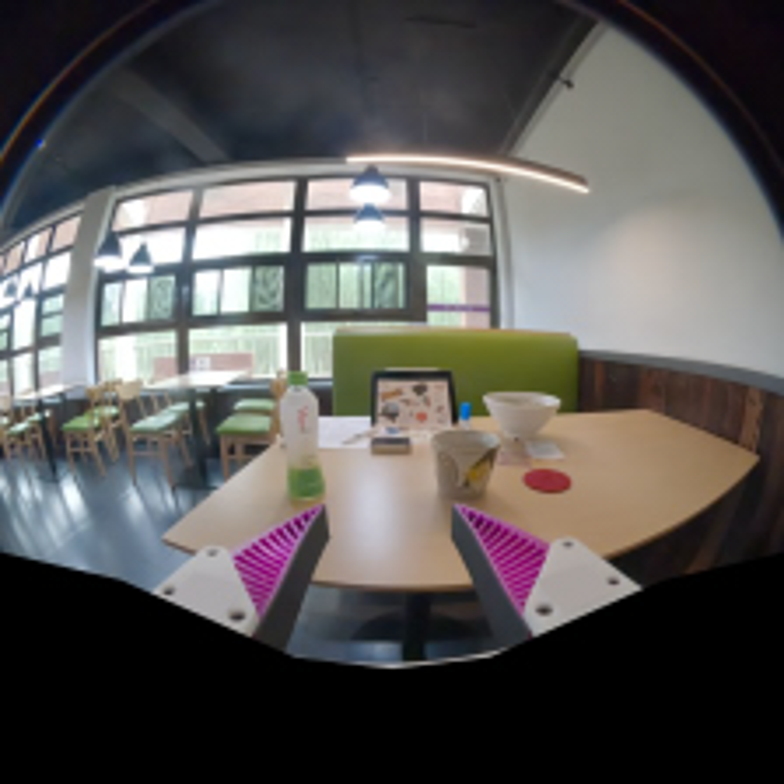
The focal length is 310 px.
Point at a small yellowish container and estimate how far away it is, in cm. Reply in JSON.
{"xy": [463, 460], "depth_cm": 41.1}
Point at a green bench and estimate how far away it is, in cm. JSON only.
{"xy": [456, 358], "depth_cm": 148.0}
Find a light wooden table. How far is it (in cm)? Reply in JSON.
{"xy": [404, 491], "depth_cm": 46.2}
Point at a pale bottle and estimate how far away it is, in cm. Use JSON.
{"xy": [302, 418], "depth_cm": 41.7}
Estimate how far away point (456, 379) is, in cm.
149.0
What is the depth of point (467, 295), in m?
3.48
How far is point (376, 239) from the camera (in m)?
3.26
